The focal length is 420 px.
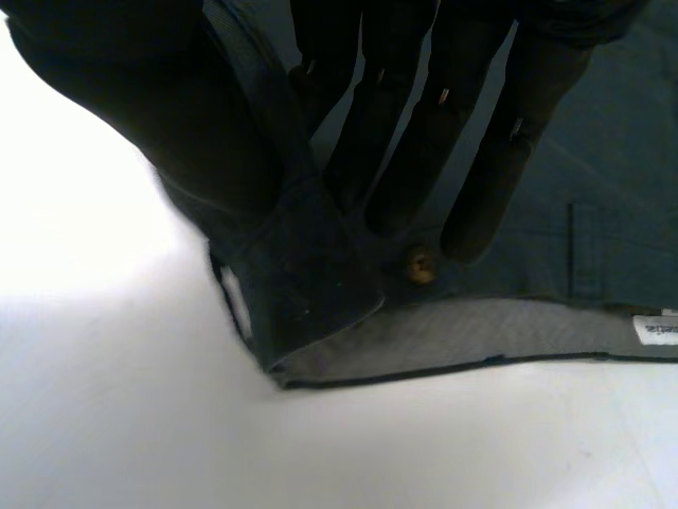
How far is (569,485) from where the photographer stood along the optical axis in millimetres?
283

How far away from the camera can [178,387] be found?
0.265 meters

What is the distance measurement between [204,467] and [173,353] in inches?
2.86

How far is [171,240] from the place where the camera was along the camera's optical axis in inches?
11.30

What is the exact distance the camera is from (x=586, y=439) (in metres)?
0.293

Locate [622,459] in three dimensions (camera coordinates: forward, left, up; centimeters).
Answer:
(29.3, -20.3, -14.8)

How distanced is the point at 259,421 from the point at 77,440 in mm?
109

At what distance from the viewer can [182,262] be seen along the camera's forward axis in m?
0.285

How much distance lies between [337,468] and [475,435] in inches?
3.81

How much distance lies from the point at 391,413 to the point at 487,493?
8.2cm

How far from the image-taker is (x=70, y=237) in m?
0.279

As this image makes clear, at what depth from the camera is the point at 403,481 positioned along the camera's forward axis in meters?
0.269

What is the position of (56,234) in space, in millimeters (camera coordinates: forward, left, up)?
(279, 188, 11)

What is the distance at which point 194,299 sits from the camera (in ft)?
0.918

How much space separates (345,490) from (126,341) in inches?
6.66

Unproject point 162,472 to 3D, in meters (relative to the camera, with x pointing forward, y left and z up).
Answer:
(0.252, 0.105, -0.135)

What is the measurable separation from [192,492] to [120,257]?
15.7 cm

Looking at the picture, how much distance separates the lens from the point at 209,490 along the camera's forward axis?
9.89 inches
